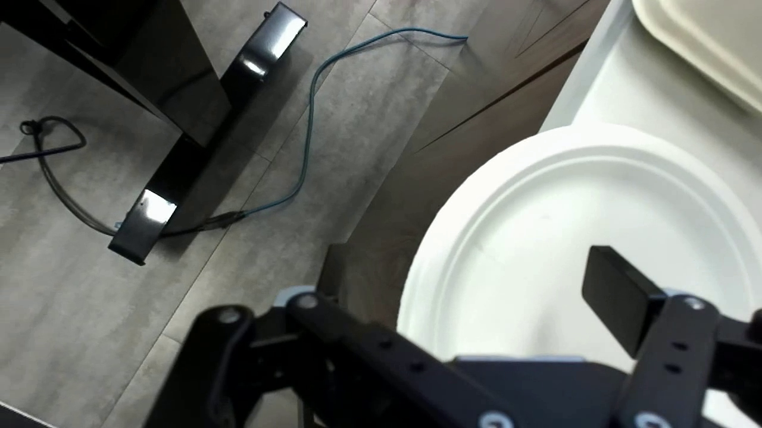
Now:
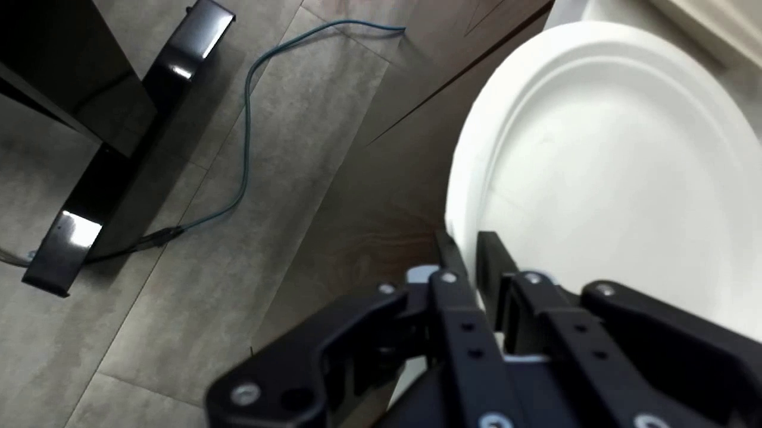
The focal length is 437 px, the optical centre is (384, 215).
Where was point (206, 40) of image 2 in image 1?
[279, 42]
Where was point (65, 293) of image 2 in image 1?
[142, 262]
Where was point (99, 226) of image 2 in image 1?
[174, 205]
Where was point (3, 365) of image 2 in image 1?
[87, 318]
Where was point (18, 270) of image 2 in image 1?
[106, 238]
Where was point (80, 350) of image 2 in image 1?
[149, 313]
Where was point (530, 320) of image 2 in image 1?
on the gripper
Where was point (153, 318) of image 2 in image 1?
[213, 292]
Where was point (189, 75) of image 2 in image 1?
[262, 74]
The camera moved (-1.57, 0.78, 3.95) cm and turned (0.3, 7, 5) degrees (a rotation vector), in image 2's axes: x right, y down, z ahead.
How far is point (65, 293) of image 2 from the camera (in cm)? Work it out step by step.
In image 1: (142, 262)
Lens distortion: small
Corrected for the turn = (142, 262) rotated by (-0.3, -7, -5) degrees = (72, 293)
Shift in x = 72 − 65 = 7 px, too small to triangulate
Estimated depth ≈ 75.8 cm
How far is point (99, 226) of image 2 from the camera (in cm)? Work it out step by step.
In image 1: (174, 205)
Lens distortion: small
Corrected for the turn = (174, 205) rotated by (-0.3, -7, -5) degrees = (104, 229)
Shift in x = 104 − 99 = 5 px, too small to triangulate
Estimated depth ≈ 77.6 cm
